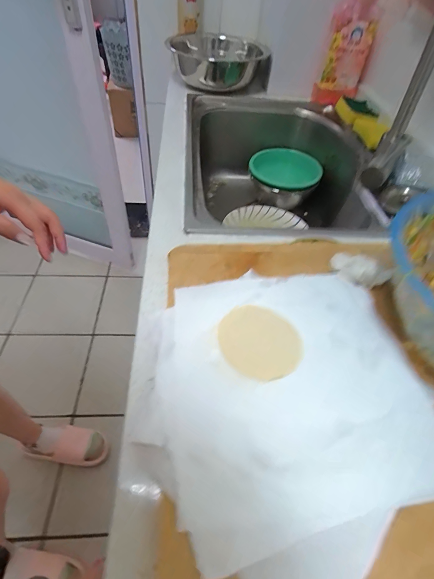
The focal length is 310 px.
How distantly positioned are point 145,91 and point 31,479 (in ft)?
4.055

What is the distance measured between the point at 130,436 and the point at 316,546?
0.157 meters

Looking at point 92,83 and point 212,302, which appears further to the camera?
point 92,83

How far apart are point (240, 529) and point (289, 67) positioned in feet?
3.519

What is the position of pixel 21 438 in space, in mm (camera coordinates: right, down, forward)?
(-523, 400, 834)

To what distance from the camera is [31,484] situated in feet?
2.877

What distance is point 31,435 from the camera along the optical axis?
84.7 cm

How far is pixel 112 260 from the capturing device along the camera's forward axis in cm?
137.2

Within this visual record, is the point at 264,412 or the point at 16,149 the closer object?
the point at 264,412

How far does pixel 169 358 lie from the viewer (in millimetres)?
301

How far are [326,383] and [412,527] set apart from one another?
113 millimetres

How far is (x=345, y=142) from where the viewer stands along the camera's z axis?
0.729 m

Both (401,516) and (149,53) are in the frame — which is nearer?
(401,516)

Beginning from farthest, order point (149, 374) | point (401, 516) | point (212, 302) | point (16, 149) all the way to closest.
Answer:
point (16, 149)
point (212, 302)
point (149, 374)
point (401, 516)

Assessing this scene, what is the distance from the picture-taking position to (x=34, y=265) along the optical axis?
4.593 feet

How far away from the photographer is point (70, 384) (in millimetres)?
1107

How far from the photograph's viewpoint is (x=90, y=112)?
2.978 ft

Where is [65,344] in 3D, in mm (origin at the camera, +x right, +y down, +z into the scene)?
(-583, 210, 1196)

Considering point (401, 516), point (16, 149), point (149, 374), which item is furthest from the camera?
point (16, 149)

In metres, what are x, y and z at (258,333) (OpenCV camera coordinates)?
(0.042, 0.045, 0.314)

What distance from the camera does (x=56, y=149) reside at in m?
1.030

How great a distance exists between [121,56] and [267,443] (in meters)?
2.111

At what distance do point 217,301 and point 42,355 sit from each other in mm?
1088
